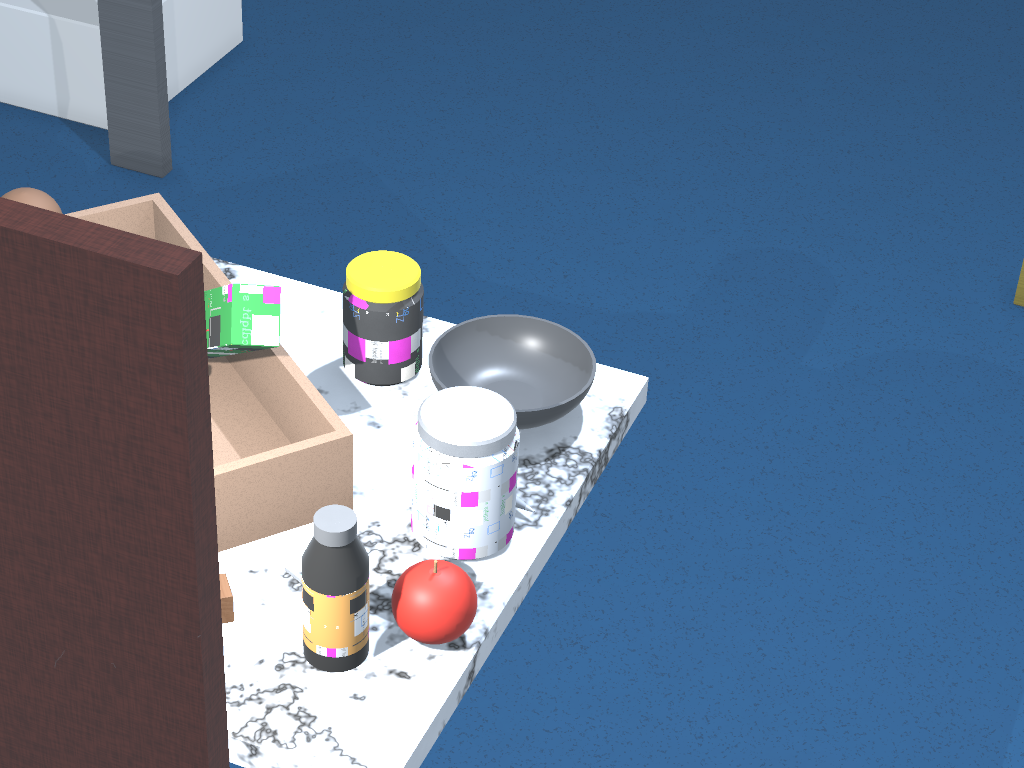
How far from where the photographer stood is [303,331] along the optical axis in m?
1.764

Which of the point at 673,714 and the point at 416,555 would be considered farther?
the point at 673,714

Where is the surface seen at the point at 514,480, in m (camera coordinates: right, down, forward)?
(0.002, 0.073, 1.505)

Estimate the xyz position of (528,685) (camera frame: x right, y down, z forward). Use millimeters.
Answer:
(21, 391, 2578)

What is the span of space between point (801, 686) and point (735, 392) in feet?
2.128

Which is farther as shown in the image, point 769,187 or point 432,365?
point 769,187

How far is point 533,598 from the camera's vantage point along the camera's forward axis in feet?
8.904

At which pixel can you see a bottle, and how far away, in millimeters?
(335, 592), 1376 millimeters

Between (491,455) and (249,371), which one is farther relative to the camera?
(249,371)

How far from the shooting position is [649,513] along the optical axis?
287.3 centimetres

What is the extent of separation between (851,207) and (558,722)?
4.671 ft

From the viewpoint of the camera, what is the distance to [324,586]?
1.373m

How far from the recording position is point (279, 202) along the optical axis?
3.524 m

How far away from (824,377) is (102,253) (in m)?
2.424

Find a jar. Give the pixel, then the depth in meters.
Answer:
(383, 318), 1.654 meters

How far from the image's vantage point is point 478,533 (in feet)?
4.934

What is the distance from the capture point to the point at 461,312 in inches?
128.72

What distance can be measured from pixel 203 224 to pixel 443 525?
2.048m

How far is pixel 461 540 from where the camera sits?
4.939ft
